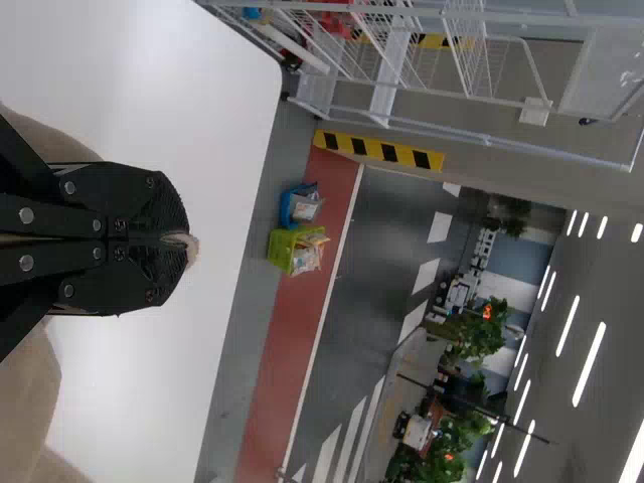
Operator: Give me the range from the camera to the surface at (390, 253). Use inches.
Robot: 188.8 in
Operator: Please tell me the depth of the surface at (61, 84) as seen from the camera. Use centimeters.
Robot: 39.2 cm
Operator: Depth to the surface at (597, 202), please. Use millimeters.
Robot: 1900 mm
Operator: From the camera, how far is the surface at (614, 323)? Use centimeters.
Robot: 508.6 cm
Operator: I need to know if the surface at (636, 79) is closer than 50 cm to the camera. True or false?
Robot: False
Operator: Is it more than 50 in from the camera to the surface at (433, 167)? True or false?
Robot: True
